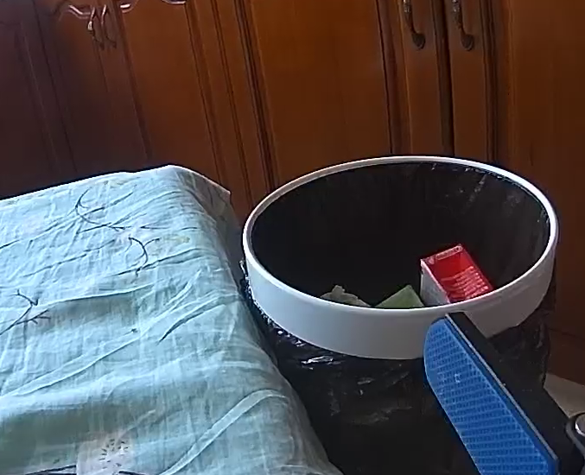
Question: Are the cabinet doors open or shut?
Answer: The cabinet doors are shut.

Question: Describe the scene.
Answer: A round bin with a black liner stands beside a surface covered in pale blue-green patterned fabric. A few items lie inside the bin, and brown wooden cabinets fill the background. Part of a blue-padded gripper shows at the lower right.

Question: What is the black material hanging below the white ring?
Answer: A plastic bin liner

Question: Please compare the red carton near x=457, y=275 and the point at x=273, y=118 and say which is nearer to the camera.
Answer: The red carton near x=457, y=275 is closer.

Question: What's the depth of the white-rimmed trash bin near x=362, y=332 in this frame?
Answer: It's about 26.1 centimeters away.

